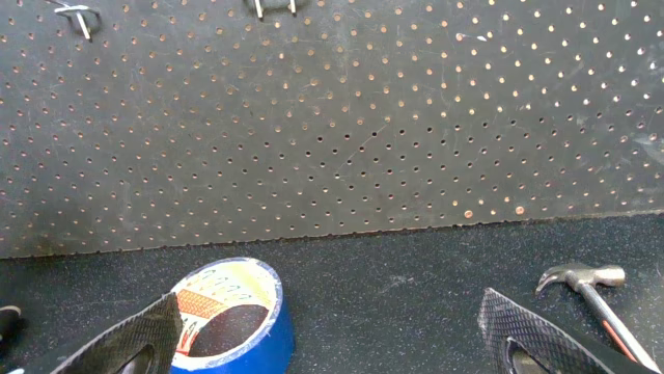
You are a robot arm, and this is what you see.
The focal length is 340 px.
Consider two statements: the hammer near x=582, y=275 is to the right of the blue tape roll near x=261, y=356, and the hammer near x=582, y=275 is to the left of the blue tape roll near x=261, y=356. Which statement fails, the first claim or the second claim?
the second claim
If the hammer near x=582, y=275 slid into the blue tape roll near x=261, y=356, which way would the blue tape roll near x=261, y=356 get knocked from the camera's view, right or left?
left
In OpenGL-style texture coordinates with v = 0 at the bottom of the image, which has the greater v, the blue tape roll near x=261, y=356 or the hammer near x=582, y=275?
the hammer
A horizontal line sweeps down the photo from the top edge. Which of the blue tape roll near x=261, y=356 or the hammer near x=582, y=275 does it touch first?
the hammer
